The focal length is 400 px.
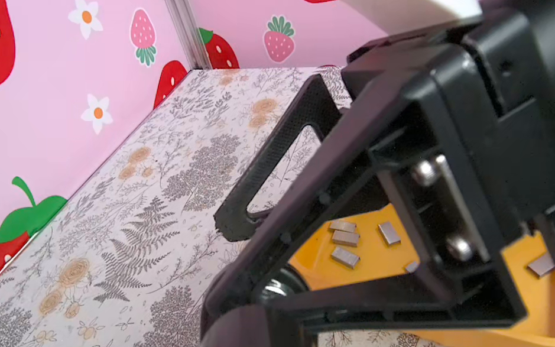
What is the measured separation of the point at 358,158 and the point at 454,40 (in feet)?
0.14

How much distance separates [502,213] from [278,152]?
9.7 cm

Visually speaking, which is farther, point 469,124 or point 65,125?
point 65,125

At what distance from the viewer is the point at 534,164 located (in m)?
0.10

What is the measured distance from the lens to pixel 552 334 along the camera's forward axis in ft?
1.04

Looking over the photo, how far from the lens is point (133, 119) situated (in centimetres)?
74.6

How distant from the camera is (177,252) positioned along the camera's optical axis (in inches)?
18.60

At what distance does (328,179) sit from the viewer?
10.3cm

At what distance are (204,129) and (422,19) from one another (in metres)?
0.56

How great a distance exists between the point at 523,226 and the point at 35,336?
495 millimetres

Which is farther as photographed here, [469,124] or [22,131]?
[22,131]

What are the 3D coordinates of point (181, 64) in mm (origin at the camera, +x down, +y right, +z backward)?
(-223, -215, -855)

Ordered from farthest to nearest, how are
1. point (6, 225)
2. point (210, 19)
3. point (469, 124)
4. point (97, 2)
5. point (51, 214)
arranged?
point (210, 19) > point (97, 2) > point (51, 214) > point (6, 225) > point (469, 124)

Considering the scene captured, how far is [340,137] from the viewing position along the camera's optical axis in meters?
0.11

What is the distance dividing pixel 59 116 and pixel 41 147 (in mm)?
55

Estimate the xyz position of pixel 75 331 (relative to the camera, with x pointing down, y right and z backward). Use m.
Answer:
(0.162, -0.223, -0.427)

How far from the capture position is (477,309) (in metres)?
0.11

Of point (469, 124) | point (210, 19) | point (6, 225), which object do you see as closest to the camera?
point (469, 124)

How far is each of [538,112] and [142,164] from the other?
23.56 inches

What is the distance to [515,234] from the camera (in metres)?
0.10

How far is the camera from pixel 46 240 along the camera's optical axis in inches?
21.53

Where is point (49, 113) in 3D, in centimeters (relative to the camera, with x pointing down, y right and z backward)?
(-8.8, -35.8, -60.0)

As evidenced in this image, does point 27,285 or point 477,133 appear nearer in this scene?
point 477,133
